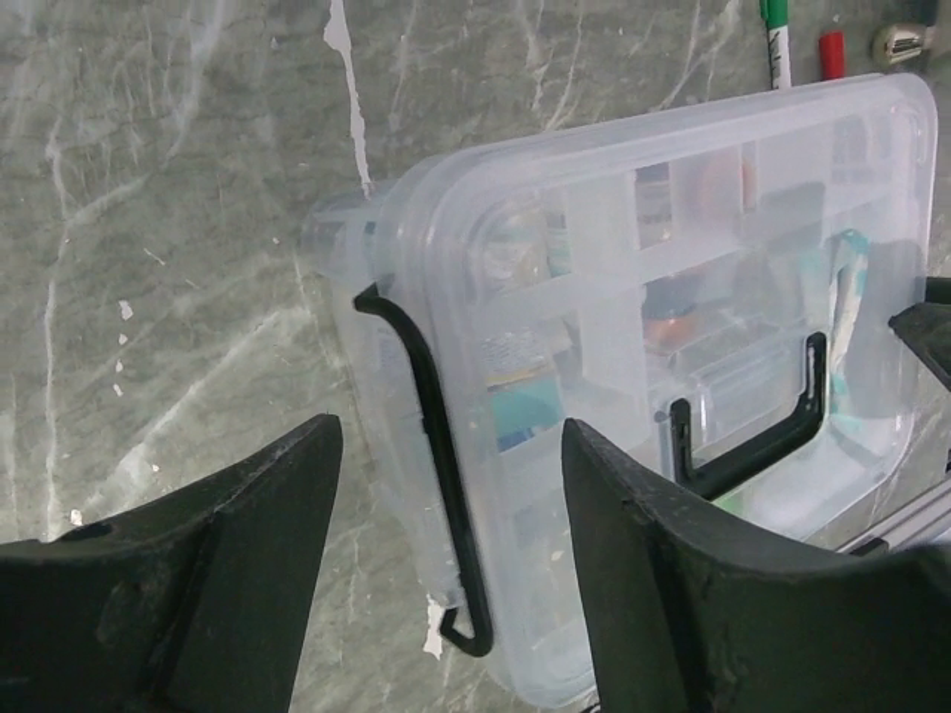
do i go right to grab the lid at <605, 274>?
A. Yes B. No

A.

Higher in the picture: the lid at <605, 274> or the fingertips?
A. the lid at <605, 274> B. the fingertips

A.

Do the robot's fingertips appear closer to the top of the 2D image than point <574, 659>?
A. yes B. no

A.

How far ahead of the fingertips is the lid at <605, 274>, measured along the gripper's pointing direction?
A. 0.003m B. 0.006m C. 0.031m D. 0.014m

C.

